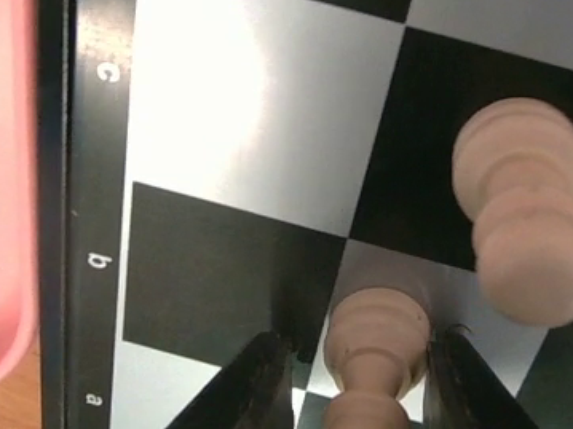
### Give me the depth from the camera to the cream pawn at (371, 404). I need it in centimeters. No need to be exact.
roughly 8 cm

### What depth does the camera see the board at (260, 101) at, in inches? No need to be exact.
roughly 3 in

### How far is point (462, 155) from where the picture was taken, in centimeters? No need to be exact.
roughly 7 cm

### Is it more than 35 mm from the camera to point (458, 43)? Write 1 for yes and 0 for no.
1

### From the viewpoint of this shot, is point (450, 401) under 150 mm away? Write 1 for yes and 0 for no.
1

